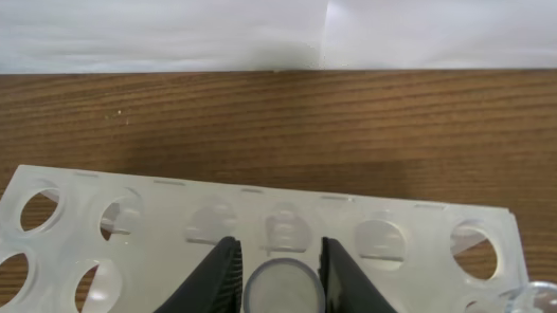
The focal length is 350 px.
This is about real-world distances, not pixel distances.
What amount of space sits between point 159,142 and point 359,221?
0.560 ft

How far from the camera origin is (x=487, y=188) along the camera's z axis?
0.726 ft

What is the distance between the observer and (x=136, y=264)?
0.116 metres

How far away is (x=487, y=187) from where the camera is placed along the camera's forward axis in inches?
8.73

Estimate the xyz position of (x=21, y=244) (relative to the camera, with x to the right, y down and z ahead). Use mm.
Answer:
(-89, 31, 119)

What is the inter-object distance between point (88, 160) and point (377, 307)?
0.230 meters

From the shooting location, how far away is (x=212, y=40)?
0.802 ft

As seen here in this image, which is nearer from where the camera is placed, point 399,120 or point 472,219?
point 472,219

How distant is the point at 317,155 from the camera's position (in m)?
0.235

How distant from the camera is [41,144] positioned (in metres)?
0.246

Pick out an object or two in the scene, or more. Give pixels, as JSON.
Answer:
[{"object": "clear test tube", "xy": [283, 298]}, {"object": "clear plastic rack", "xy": [261, 234]}]

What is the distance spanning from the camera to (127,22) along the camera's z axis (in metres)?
0.231

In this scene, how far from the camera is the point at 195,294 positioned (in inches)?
2.80

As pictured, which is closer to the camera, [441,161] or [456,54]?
[441,161]

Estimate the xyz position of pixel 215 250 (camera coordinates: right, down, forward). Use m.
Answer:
(-0.016, 0.024, 0.088)

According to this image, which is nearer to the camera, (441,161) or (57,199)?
(57,199)

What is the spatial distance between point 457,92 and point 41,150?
1.002 feet

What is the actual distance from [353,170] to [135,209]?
14.7 centimetres
